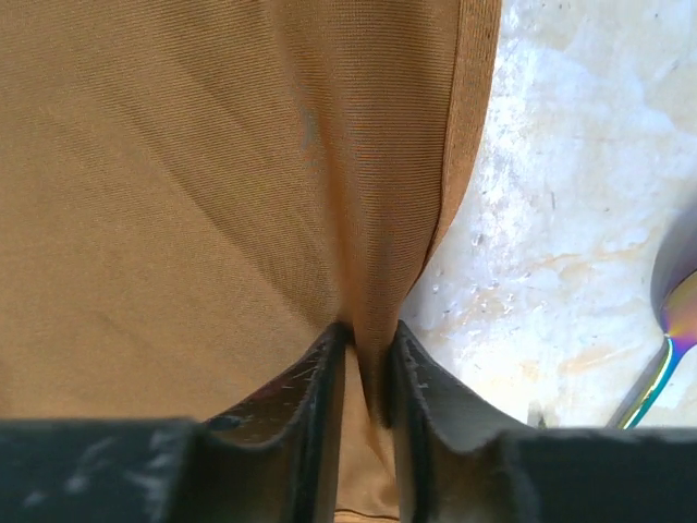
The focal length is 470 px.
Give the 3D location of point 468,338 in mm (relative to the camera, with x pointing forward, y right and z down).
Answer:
(149, 39, 25)

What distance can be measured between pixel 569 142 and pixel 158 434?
0.12 meters

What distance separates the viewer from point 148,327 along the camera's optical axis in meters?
0.15

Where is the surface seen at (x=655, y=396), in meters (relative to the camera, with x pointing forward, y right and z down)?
(0.151, 0.104, 0.046)

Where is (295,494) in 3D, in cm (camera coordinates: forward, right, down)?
(5.4, -0.6, 2.7)

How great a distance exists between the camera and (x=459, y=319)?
0.477 ft

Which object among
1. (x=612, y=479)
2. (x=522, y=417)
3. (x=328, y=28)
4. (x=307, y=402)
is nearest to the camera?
(x=612, y=479)

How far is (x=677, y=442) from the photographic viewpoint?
0.102ft

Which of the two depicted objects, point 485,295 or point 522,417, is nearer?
point 485,295

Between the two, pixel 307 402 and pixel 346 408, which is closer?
pixel 307 402

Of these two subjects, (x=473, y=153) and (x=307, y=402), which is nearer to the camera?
(x=307, y=402)

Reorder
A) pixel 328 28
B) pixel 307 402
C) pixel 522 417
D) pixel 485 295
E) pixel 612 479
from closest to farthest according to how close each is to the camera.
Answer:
pixel 612 479 < pixel 307 402 < pixel 328 28 < pixel 485 295 < pixel 522 417

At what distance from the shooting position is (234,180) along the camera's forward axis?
0.13m

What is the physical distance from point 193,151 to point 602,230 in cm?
11.3

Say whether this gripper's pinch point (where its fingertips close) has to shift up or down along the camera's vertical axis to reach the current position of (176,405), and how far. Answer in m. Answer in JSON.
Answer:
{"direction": "down", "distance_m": 0.030}

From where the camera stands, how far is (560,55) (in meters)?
0.11

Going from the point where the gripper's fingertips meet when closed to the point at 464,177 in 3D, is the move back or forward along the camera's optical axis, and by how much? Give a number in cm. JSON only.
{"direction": "back", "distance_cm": 2.7}

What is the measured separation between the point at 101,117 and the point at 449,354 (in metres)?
0.12

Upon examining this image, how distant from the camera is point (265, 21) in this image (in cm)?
10.7

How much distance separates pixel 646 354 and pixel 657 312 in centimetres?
1.7

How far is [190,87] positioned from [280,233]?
43mm

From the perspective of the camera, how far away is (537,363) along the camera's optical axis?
15.2 centimetres

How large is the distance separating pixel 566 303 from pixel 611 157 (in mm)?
46

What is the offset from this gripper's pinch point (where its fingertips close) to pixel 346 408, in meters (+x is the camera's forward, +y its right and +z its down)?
(0.016, -0.006, 0.030)

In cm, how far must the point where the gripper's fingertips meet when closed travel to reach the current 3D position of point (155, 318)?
6.7

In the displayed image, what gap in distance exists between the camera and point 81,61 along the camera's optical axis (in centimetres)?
11.5

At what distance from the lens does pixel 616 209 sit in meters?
0.12
